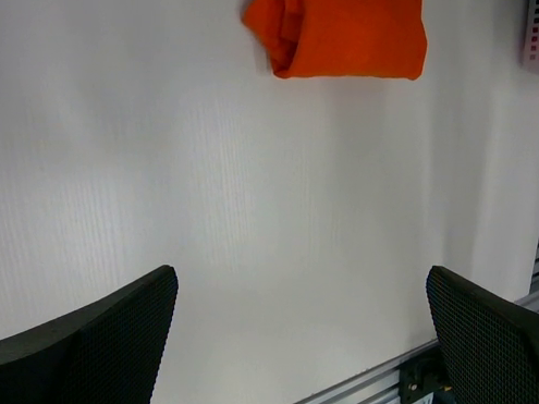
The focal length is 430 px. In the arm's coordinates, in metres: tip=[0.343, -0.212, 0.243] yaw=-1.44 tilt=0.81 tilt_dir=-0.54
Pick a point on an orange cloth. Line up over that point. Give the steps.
Orange cloth: at (327, 16)
Where the gripper would land: (143, 177)
Error right in the image ~ 0.135 m
Error up in the image ~ 0.119 m
Image right, in the arm's axes = (cos(yaw), sin(yaw)) = (cos(-1.44), sin(-1.44)) = (0.130, -0.991)
Image up, in the arm's axes = (-sin(yaw), cos(yaw)) = (0.991, 0.130)
Move = error right * image right + error up * image up = 0.135 * (0.130, -0.991) + 0.119 * (0.991, 0.130) = (0.135, -0.118) m
Goal = tip + move = (0.343, -0.212) + (0.135, -0.118) = (0.478, -0.330) m
Distance to move = sqrt(0.135**2 + (-0.118)**2) = 0.179 m
Lined up to begin with (within 0.02 m)? 0.179 >= 0.02, so no
